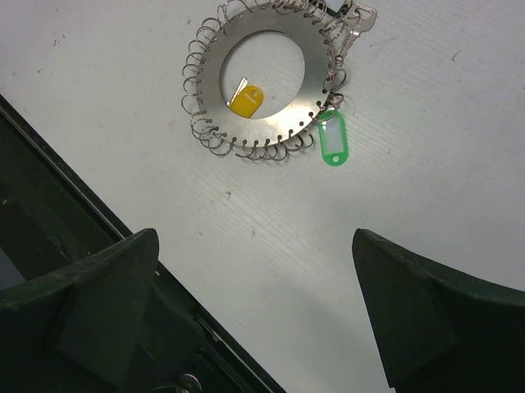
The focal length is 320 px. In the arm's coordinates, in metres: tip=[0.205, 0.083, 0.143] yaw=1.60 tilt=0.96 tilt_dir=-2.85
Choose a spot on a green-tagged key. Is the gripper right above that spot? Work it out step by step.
Green-tagged key: at (332, 131)
Spot straight below the gripper: (313, 223)
Error right in the image ≈ 0.018 m
Error up in the image ≈ 0.079 m
Image right, in the arm's axes = (cos(yaw), sin(yaw)) = (cos(1.60), sin(1.60)) = (-0.029, 1.000)
Image up, in the arm's axes = (-sin(yaw), cos(yaw)) = (-1.000, -0.029)
Move = error right * image right + error up * image up = 0.018 * (-0.029, 1.000) + 0.079 * (-1.000, -0.029) = (-0.080, 0.016) m
New position = tip + move = (0.205, 0.083) + (-0.080, 0.016) = (0.125, 0.099) m
Length of the move = sqrt((-0.080)^2 + 0.016^2) = 0.082 m
Lined up (within 0.02 m)? 0.082 >= 0.02, so no
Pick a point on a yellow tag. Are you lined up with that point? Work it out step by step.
Yellow tag: at (247, 102)
Spot straight below the gripper: (313, 223)
Error right in the image ≈ -0.062 m
Error up in the image ≈ 0.114 m
Image right, in the arm's axes = (cos(yaw), sin(yaw)) = (cos(1.60), sin(1.60)) = (-0.029, 1.000)
Image up, in the arm's axes = (-sin(yaw), cos(yaw)) = (-1.000, -0.029)
Move = error right * image right + error up * image up = -0.062 * (-0.029, 1.000) + 0.114 * (-1.000, -0.029) = (-0.112, -0.065) m
New position = tip + move = (0.205, 0.083) + (-0.112, -0.065) = (0.093, 0.018) m
Length of the move = sqrt((-0.112)^2 + (-0.065)^2) = 0.129 m
Lined up (within 0.02 m)? 0.129 >= 0.02, so no
